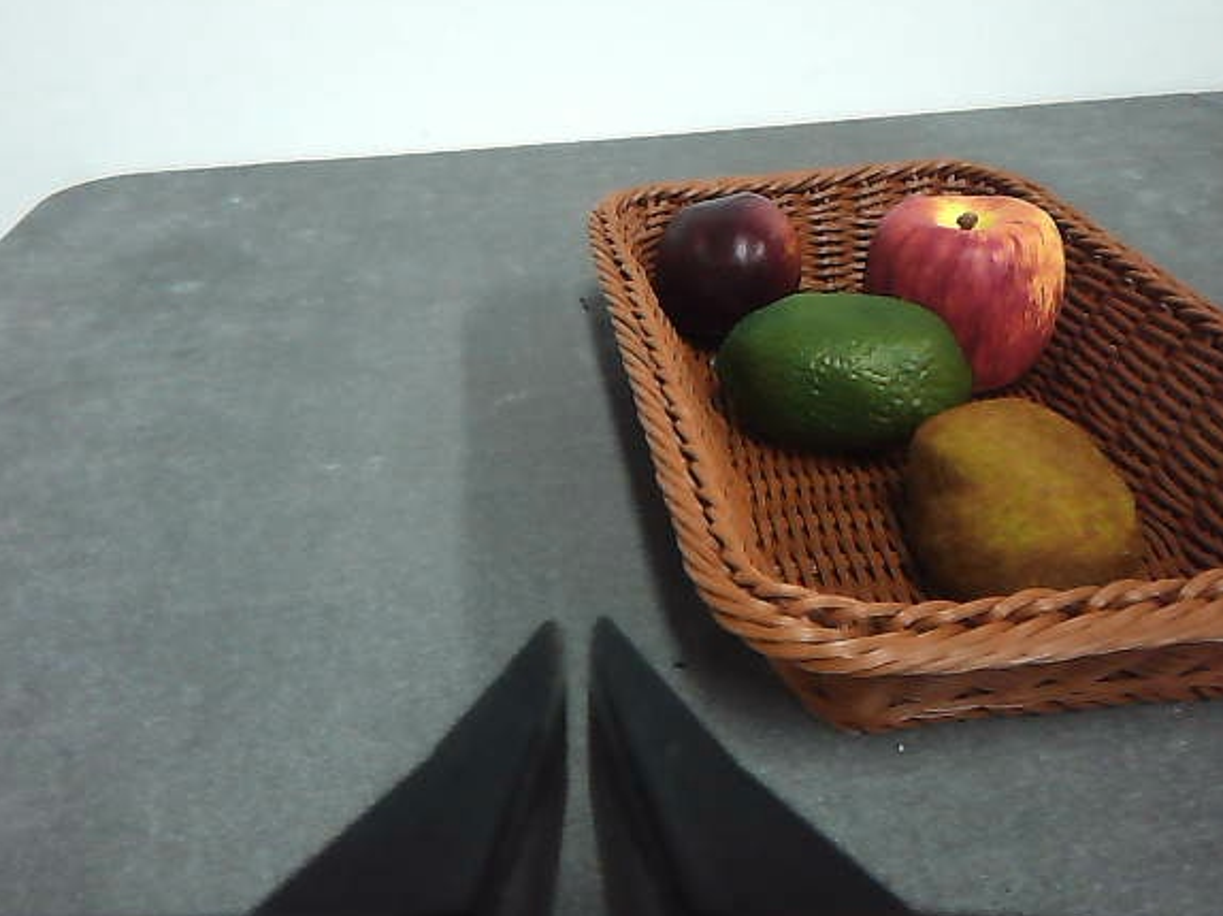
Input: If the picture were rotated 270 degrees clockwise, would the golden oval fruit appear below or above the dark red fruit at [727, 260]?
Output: above
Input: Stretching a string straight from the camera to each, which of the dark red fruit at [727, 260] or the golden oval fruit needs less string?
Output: the golden oval fruit
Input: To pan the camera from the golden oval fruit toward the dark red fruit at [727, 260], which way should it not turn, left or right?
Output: right
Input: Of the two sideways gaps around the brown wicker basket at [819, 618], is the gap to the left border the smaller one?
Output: no
